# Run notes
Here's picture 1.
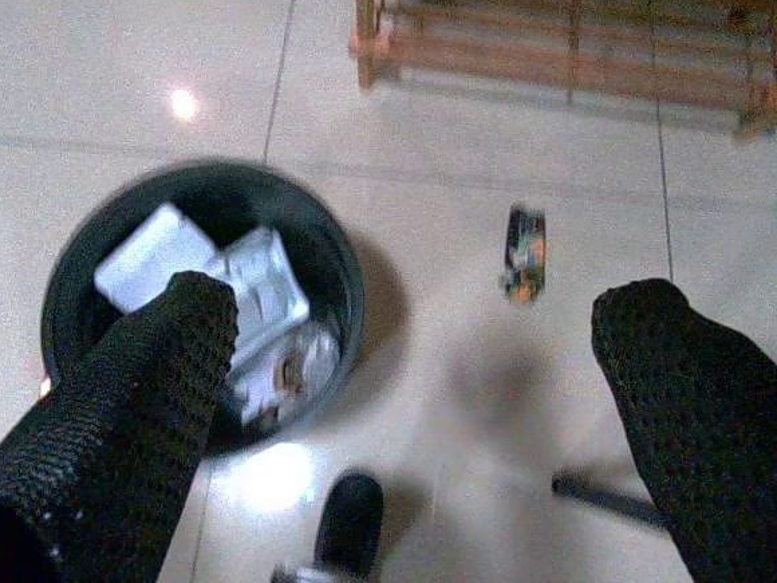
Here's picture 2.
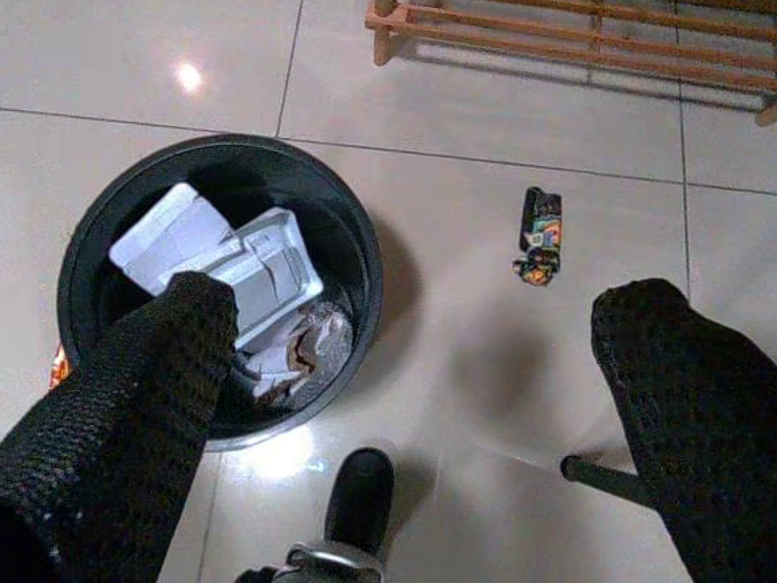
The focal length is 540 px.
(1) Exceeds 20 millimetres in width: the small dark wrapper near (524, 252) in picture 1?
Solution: yes
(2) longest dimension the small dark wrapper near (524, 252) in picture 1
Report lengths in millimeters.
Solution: approximately 121 millimetres
